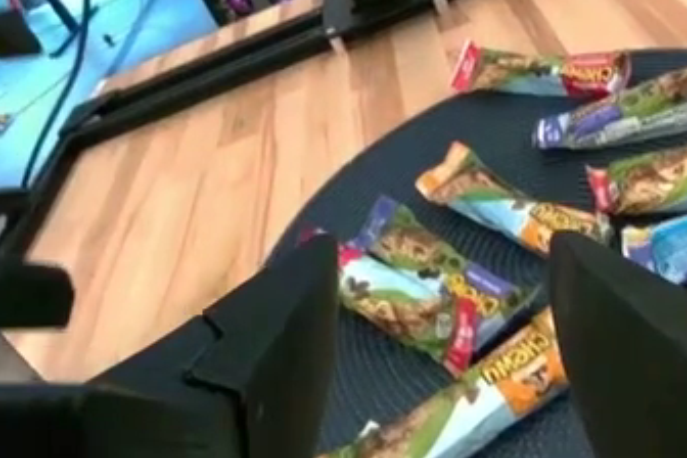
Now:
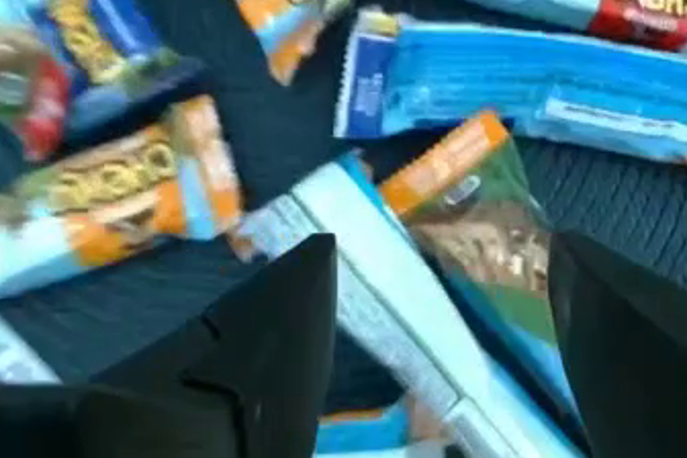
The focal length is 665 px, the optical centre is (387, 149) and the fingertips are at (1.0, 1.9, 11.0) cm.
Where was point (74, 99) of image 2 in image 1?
[477, 327]
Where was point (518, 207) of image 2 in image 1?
out of view
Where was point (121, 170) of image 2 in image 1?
[519, 351]
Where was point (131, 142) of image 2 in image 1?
[519, 335]
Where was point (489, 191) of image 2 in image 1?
out of view
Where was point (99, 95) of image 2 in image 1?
[488, 323]
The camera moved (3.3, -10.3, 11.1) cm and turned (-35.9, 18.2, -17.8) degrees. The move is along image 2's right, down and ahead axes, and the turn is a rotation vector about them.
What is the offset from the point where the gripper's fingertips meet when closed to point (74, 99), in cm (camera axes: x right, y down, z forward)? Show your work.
Same point in image 1: (477, 327)
Lens distortion: small
Corrected for the turn = (477, 327) rotated by (35.9, -18.2, 17.8) degrees = (267, -118)
Shift in y = -118 - 99 = -217 px
Pixels from centre = -118 - 149 = -267 px
Depth = (focal length * move down - pixels from centre * move ahead) / shift = (665 * (-10.3) - (-267) * 11.1) / (-217) = (-6849.5 - (-2963.7)) / (-217) = -3885.8 / (-217) = 17.9 cm
Right of the camera = (x - centre x) * depth / focal length = (74 - 387) * 17.9 / 665 = -8.4 cm
Down from the camera = (y - centre y) * depth / focal length = (99 - 149) * 17.9 / 665 = -1.3 cm
From the fingertips = (right, down, depth) - fingertips = (-8.4, -1.3, 17.9) - (1.0, 1.9, 11.0) = (-9.4, -3.2, 6.9) cm
Is that point where the fingertips would close? no
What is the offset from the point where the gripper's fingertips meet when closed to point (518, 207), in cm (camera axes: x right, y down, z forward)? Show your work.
Same point in image 1: out of view, so can't triangulate
Depth ≈ 17.8 cm
Right of the camera = (x - centre x) * depth / focal length = (518 - 387) * 17.8 / 665 = 3.5 cm
Down from the camera = (y - centre y) * depth / focal length = (207 - 149) * 17.8 / 665 = 1.6 cm
From the fingertips = (right, down, depth) - fingertips = (3.5, 1.6, 17.8) - (1.0, 1.9, 11.0) = (2.5, -0.3, 6.8) cm
Is that point where the fingertips would close? no
